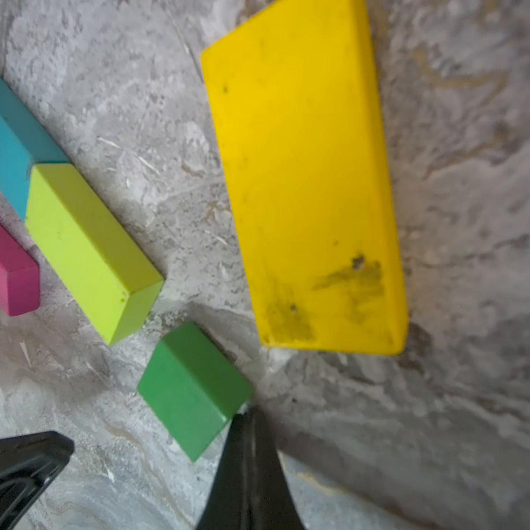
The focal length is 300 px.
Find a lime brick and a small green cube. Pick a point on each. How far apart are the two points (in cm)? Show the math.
Lime brick: pixel (110, 277), depth ≈ 9.6 cm
Small green cube: pixel (195, 391), depth ≈ 8.9 cm
Gap in the image plane ≈ 4.3 cm
Depth gap = 9.6 - 8.9 = 0.7 cm
Straight-line distance = √(gap in the image plane² + depth gap²) = √(4.3² + 0.7²) = 4.4 cm
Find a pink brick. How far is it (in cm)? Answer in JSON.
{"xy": [4, 267], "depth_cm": 14.7}
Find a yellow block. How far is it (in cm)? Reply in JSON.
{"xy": [289, 74], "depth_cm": 5.3}
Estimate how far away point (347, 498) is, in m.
0.087
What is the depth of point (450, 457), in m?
0.068
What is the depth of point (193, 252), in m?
0.095
